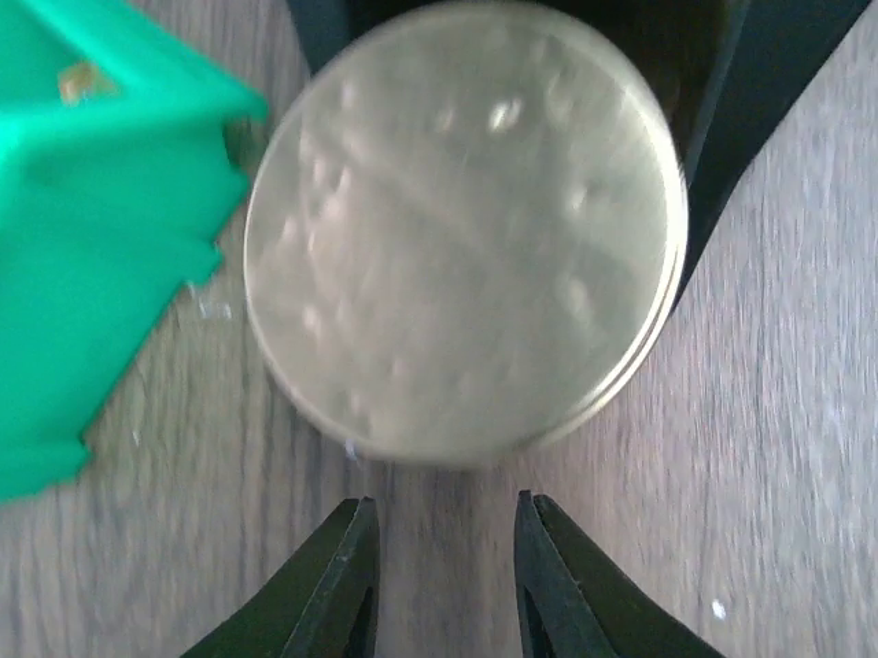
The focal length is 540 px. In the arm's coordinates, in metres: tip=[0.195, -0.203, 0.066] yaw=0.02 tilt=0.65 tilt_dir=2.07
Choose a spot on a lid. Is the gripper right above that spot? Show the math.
Lid: at (464, 247)
Spot straight below the gripper: (518, 483)
Error right in the image ≈ 0.007 m, ignoring height (the point only appears left of the landing spot because of the viewpoint)
Error up in the image ≈ 0.049 m
Image right, in the arm's axes = (cos(yaw), sin(yaw)) = (cos(0.02), sin(0.02)) = (1.000, 0.020)
Image up, in the arm's axes = (-sin(yaw), cos(yaw)) = (-0.020, 1.000)
Move = error right × image right + error up × image up = 0.007 × (1.000, 0.020) + 0.049 × (-0.020, 1.000) = (0.006, 0.049) m
New position = tip + move = (0.195, -0.203) + (0.006, 0.049) = (0.201, -0.154) m
Length of the move = √(0.006² + 0.049²) = 0.049 m
Lined up (within 0.02 m)? 0.049 ≥ 0.02, so no
